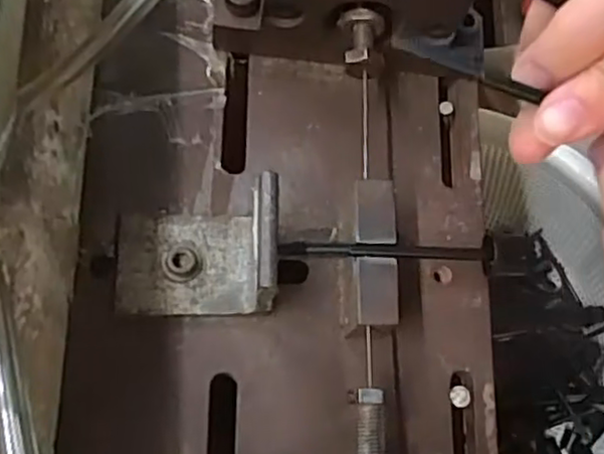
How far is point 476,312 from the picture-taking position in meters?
0.255

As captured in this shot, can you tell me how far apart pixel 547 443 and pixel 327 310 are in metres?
0.343

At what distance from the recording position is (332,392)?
24.2 centimetres

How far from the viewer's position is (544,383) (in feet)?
1.626

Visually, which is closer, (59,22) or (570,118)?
(570,118)

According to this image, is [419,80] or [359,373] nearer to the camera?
[359,373]

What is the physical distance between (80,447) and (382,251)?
11.5 centimetres

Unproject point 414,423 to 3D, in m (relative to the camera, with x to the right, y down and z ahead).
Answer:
(0.041, 0.071, 0.241)

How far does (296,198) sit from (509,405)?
1.024 feet

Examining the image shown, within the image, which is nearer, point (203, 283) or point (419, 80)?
point (203, 283)

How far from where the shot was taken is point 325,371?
0.244 m

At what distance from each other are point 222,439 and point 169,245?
6.8 centimetres

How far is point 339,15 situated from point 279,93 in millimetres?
41

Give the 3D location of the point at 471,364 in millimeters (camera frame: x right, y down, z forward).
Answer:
(64, 52, 249)

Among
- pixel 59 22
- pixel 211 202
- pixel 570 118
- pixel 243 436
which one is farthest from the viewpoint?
pixel 59 22

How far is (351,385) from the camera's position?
0.242 metres

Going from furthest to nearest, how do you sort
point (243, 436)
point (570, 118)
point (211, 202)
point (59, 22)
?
point (59, 22), point (211, 202), point (243, 436), point (570, 118)

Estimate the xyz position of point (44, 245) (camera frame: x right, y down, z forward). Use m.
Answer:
(-0.088, 0.007, 0.265)

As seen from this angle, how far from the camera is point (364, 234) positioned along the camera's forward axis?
0.229 m

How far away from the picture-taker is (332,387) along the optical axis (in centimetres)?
24.3

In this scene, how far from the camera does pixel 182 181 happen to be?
261 mm

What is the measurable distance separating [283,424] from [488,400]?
0.075 meters

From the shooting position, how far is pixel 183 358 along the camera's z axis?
0.242 metres
